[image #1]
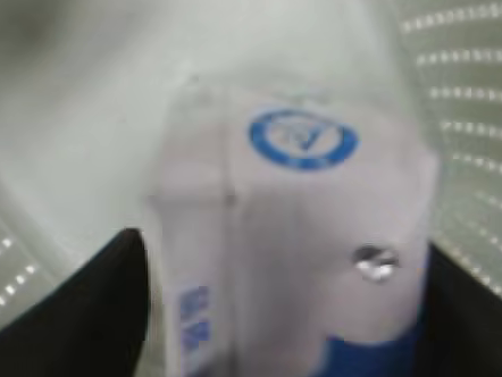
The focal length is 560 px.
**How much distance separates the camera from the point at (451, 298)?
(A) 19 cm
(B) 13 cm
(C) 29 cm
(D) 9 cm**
D

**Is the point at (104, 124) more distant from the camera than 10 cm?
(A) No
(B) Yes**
B

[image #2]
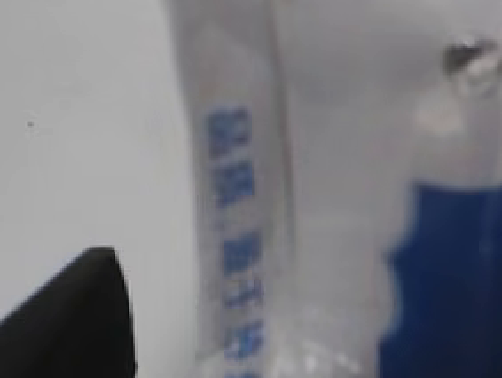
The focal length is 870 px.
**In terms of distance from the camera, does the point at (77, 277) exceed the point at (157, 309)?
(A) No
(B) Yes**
A

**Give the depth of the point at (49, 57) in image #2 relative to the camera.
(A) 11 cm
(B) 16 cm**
B

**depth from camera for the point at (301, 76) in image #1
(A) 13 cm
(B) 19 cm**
B

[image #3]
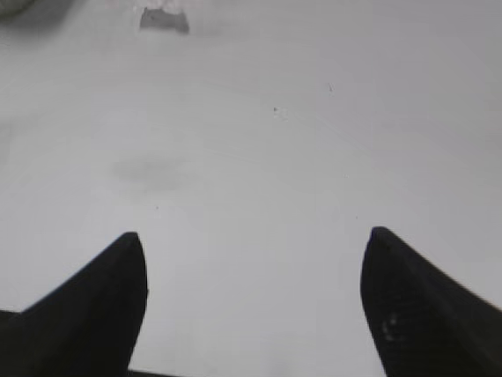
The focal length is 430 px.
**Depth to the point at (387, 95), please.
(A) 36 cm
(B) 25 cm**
A

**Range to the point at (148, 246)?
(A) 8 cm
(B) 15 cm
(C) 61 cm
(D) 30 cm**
D

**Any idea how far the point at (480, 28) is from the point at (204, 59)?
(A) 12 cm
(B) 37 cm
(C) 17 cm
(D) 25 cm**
D

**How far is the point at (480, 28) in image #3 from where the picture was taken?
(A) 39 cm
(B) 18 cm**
A

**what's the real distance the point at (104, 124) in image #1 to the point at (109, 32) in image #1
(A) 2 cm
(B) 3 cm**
B

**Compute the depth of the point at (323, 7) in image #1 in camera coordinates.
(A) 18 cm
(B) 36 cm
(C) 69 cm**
A

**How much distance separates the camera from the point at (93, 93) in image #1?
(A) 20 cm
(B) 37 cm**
A

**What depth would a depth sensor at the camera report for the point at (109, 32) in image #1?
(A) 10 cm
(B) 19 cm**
B

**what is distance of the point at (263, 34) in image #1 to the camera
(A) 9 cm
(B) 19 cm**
B

